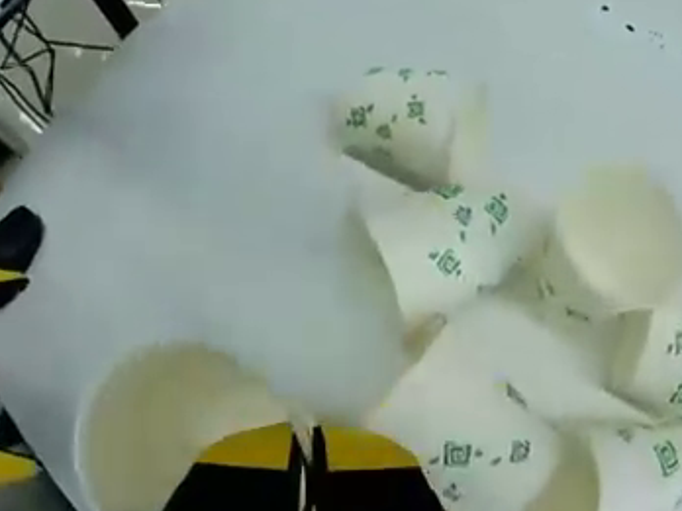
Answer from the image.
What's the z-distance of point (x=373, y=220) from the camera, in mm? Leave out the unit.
176
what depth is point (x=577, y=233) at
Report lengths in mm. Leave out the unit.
148
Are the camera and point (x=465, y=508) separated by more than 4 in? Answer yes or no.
yes
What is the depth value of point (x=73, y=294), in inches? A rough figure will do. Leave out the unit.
11
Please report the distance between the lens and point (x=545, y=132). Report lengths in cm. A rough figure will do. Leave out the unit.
26
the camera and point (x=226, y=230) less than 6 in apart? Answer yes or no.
no
